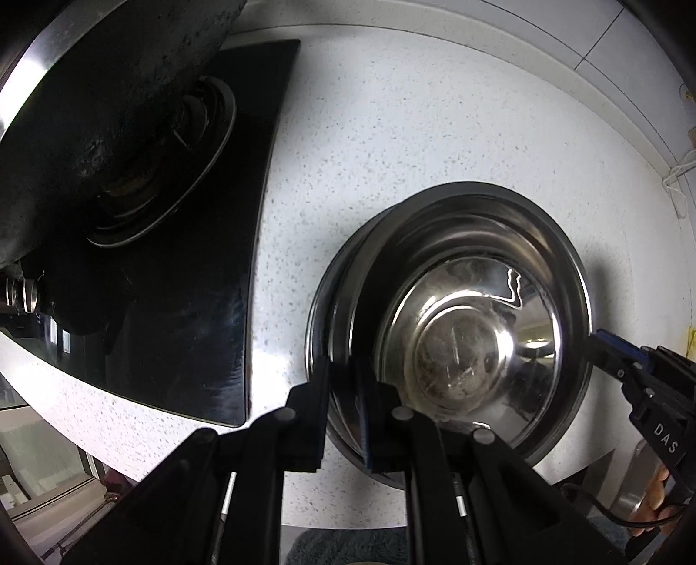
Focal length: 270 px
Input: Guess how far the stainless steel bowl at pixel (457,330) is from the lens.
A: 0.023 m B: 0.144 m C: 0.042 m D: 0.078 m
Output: B
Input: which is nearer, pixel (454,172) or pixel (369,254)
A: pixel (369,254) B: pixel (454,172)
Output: A
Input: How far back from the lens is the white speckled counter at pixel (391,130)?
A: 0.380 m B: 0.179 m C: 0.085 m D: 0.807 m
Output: B
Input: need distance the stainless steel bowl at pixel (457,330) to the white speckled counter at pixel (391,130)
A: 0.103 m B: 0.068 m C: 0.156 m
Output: C
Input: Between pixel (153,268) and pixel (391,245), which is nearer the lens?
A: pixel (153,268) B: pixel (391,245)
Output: B
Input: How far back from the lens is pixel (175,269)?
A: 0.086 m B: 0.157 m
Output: B
